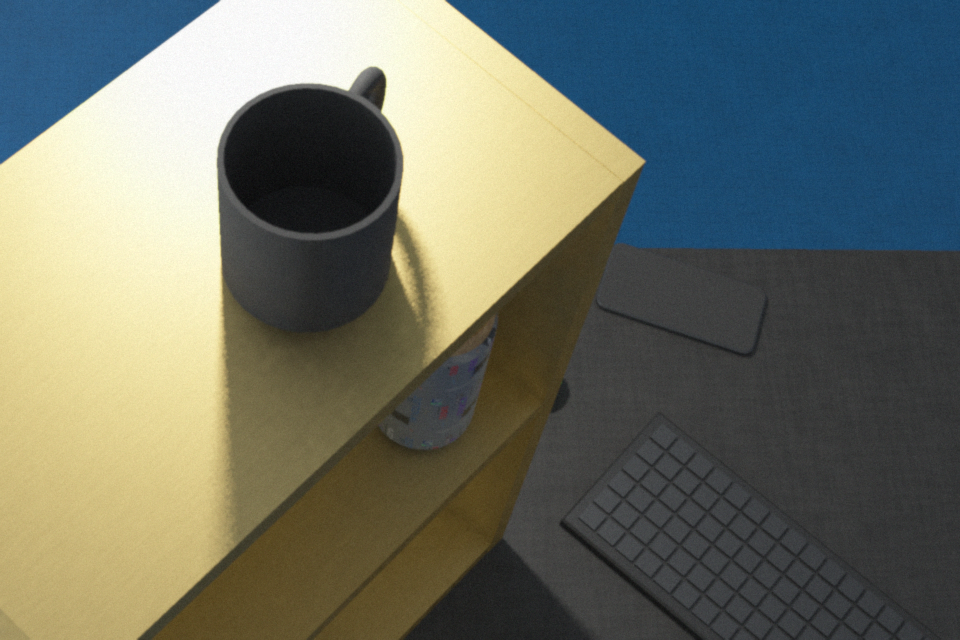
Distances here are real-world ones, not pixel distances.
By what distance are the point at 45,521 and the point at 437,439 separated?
34.4 cm

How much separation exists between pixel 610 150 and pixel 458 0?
6.341 ft

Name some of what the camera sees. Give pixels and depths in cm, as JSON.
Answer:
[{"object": "phone", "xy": [681, 299], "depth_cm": 140.0}]

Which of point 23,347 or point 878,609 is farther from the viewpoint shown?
point 878,609

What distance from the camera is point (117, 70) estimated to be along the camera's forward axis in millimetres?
2544

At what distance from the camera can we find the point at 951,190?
2628 millimetres

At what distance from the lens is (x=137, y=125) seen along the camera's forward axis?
0.78 meters

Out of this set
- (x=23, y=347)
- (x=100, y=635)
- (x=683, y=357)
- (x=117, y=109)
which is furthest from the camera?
(x=683, y=357)

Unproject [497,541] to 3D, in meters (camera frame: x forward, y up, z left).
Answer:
(1.282, -0.175, -0.014)

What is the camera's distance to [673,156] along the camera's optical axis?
8.511ft

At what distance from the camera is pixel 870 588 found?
1.29m

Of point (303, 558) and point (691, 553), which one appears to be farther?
point (691, 553)

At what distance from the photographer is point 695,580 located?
50.12 inches

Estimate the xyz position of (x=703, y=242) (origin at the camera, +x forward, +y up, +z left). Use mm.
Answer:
(2525, 121, -348)

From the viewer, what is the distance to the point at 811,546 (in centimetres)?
129.8

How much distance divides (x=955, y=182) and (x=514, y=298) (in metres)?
1.84

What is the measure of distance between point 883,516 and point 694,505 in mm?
164

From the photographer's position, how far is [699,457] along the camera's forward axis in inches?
52.08
